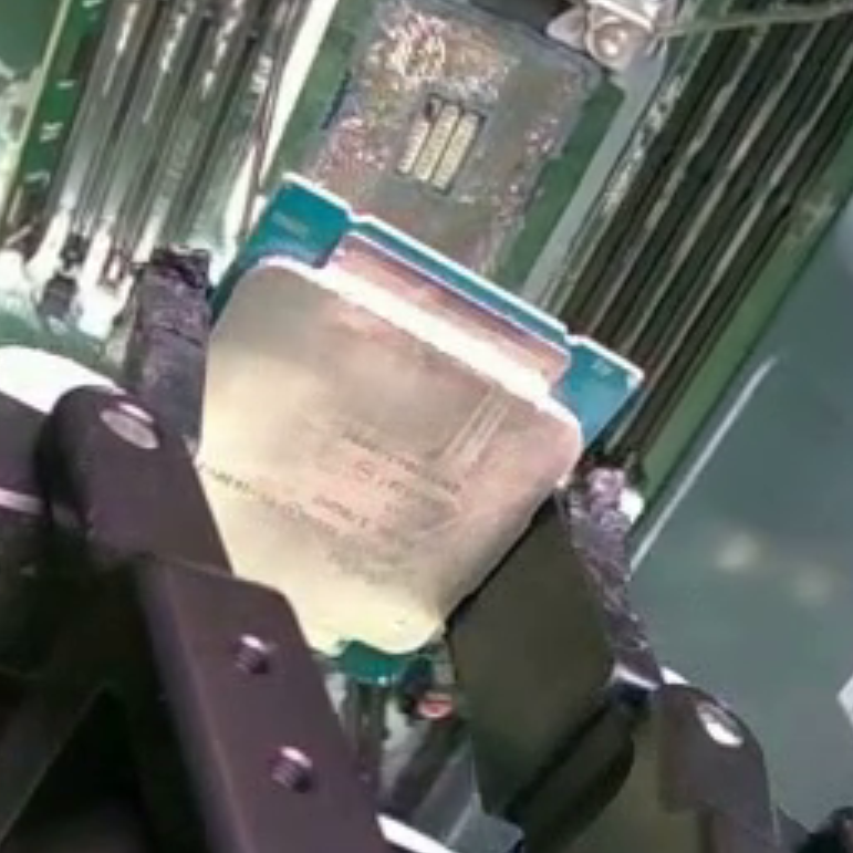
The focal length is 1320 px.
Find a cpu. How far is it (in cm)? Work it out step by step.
Pixel: (376, 463)
Edges: (206, 344), (522, 534)
Size in pixels = √((522 − 206)² + (534 − 344)²) = 369 px
Real size ≈ 4.2 cm
Depth = focal length × real size ÷ size in pixels = 1320 × 4.2 ÷ 369 = 15.0 cm
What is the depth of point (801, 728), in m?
0.25
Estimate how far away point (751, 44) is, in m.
0.28
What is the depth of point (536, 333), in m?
0.14
